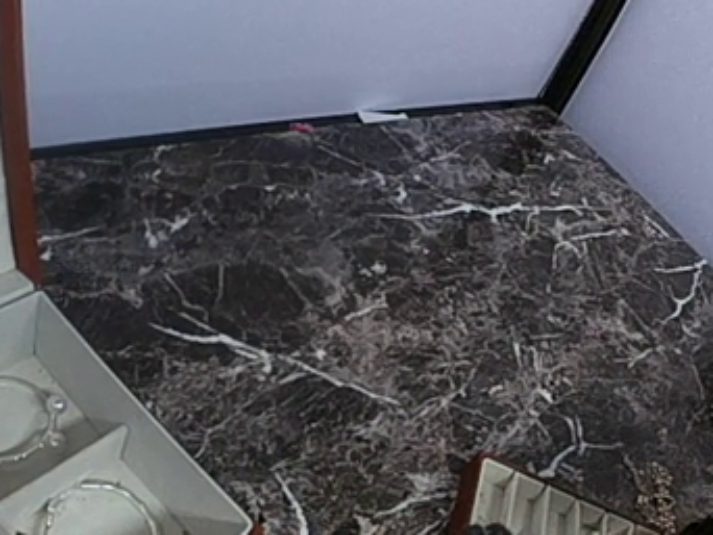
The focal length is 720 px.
- farther object (the spot at pixel (192,175) | the tray seen at (563,533)): The spot at pixel (192,175)
- the spot at pixel (386,184) depth from viewpoint: 0.645 m
- dist the tray seen at (563,533) to the spot at pixel (192,175): 0.381 m
- the spot at pixel (109,277) distance from lens: 0.450 m
- less depth (the spot at pixel (190,429) vs the spot at pixel (443,423)): The spot at pixel (190,429)
